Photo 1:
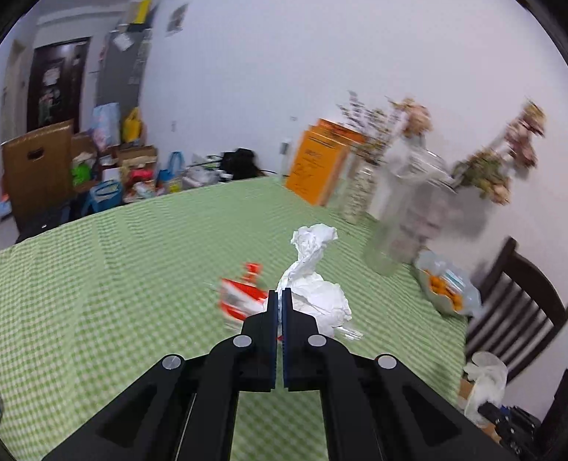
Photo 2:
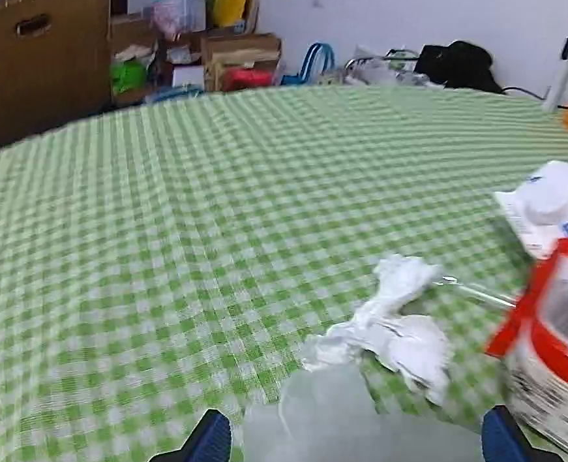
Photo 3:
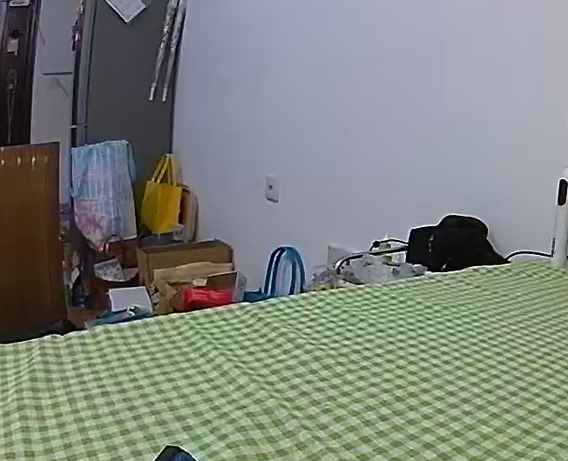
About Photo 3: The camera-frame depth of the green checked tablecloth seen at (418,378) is 15.5 inches.
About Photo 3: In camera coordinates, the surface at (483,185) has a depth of 42.3 inches.
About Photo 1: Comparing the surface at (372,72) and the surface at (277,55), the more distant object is the surface at (277,55).
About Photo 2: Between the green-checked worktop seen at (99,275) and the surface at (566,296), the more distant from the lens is the green-checked worktop seen at (99,275).
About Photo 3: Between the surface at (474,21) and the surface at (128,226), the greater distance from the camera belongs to the surface at (128,226).
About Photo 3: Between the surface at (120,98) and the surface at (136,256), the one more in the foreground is the surface at (136,256).
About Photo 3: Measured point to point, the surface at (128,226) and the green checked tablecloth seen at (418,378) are 90.5 inches apart.
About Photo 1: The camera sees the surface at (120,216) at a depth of 15.8 inches.
